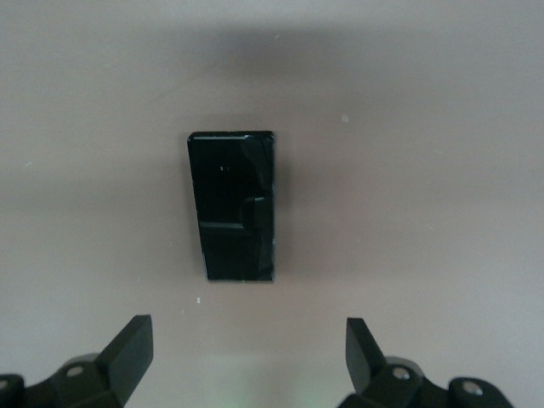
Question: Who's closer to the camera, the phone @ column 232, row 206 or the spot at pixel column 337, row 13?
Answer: spot at pixel column 337, row 13

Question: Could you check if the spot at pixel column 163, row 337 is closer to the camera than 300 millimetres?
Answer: No

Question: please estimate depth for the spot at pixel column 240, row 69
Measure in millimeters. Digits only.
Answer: 252

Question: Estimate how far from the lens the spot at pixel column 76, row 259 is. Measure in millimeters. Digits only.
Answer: 339

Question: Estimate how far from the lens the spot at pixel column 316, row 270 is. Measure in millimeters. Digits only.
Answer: 353

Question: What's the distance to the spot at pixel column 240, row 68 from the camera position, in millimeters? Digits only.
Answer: 251

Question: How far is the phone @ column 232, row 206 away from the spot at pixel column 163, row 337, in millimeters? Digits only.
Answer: 214

